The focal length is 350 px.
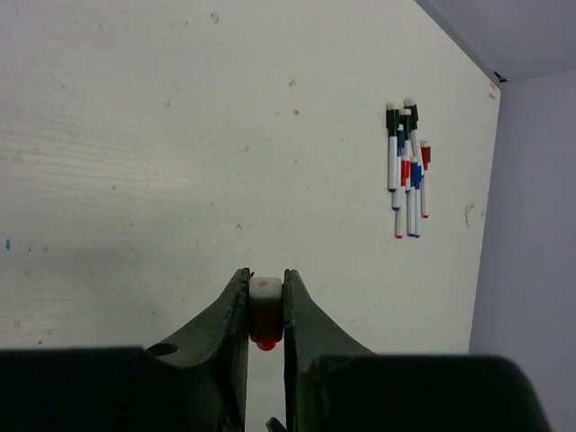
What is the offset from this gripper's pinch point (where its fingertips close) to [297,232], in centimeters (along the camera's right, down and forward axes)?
(1.2, -1.0, 20.6)

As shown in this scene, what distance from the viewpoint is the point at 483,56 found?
24.95 inches

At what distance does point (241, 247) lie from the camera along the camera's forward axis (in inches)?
12.23

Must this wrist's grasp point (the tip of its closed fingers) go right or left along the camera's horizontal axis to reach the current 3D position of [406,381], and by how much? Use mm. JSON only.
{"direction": "right", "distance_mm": 19}

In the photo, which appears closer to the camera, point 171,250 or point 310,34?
point 171,250

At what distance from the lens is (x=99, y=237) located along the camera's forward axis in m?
0.233

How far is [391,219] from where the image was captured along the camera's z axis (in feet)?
1.529

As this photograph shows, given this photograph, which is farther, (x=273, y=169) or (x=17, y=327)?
(x=273, y=169)

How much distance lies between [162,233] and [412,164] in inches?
13.70

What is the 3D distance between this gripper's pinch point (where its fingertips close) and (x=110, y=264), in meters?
0.149

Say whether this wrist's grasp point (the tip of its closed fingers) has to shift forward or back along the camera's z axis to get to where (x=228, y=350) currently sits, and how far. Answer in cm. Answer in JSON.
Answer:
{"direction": "back", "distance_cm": 7.0}

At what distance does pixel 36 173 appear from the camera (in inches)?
8.14

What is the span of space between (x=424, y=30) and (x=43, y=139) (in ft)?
1.583

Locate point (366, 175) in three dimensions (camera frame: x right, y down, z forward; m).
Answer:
(0.088, -0.052, 0.423)

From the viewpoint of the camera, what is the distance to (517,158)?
70.8 centimetres

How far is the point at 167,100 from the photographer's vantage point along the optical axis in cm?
25.5

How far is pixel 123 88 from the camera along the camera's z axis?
23.5 cm

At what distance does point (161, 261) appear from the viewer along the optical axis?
0.863 feet

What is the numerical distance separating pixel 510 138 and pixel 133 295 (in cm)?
76.9

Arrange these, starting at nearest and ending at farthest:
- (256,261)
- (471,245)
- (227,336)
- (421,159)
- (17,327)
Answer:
(227,336)
(17,327)
(256,261)
(421,159)
(471,245)

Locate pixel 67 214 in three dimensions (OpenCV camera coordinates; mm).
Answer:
(-143, -3, 219)

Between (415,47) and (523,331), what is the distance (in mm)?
567

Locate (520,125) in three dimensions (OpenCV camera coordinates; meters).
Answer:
(0.465, -0.191, 0.711)

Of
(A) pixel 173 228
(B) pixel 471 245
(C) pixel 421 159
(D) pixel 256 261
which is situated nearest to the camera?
(A) pixel 173 228

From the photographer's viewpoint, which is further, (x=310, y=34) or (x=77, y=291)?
(x=310, y=34)

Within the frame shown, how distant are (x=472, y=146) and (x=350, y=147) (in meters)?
0.345

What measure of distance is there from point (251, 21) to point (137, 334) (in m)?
0.269
